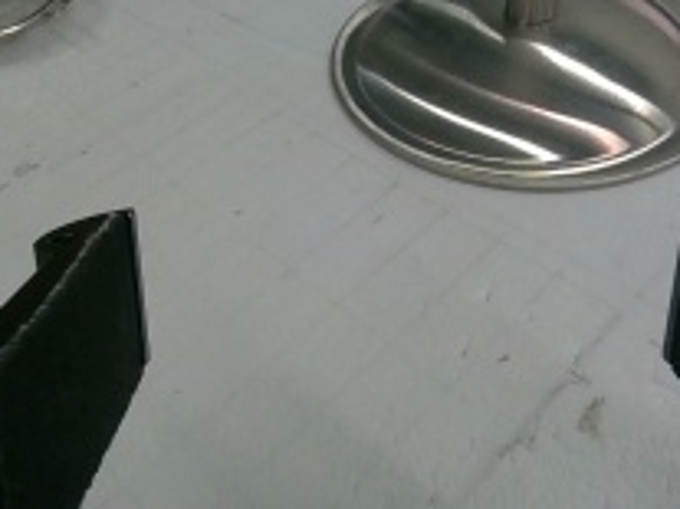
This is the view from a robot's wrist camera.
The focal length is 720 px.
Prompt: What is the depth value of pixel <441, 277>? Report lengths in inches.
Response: roughly 8.1 in

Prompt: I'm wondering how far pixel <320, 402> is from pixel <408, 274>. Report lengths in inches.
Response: roughly 1.8 in

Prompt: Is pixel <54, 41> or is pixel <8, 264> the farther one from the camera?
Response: pixel <54, 41>

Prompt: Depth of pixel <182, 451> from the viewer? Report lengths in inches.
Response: roughly 6.9 in

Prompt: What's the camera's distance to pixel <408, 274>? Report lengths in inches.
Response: roughly 8.1 in

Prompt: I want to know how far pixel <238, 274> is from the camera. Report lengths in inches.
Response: roughly 8.3 in

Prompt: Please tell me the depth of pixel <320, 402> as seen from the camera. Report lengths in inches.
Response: roughly 7.2 in

